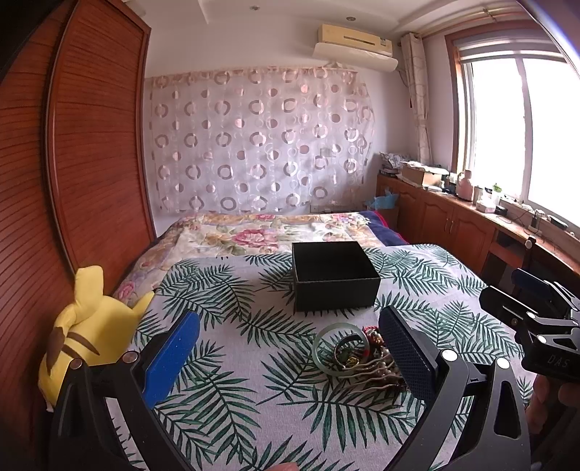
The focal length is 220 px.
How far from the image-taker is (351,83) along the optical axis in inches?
69.27

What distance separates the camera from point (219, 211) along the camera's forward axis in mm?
2168

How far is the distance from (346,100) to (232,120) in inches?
44.88

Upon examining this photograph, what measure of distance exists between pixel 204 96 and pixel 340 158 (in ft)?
4.895

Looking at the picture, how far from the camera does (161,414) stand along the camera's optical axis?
163 mm

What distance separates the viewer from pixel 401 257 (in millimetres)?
472

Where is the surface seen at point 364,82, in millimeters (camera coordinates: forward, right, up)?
(1758, 775, 1714)

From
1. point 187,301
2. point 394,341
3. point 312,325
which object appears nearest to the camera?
point 394,341

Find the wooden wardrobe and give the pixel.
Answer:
(73, 163)

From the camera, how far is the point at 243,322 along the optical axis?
1.015 ft

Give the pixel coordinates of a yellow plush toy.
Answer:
[85,333]

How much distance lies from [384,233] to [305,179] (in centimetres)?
113.0

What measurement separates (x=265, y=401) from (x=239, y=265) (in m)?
0.293

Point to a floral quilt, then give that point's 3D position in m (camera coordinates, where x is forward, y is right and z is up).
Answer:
(261, 232), at (1.350, -0.171, 0.087)

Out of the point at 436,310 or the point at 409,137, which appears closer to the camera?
the point at 436,310

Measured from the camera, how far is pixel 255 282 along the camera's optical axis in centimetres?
40.1

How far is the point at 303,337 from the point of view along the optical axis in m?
0.285

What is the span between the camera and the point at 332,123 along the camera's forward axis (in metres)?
1.933

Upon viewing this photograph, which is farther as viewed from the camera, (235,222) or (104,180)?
(235,222)

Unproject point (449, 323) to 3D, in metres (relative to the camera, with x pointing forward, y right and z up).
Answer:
(0.278, 0.260, -0.125)
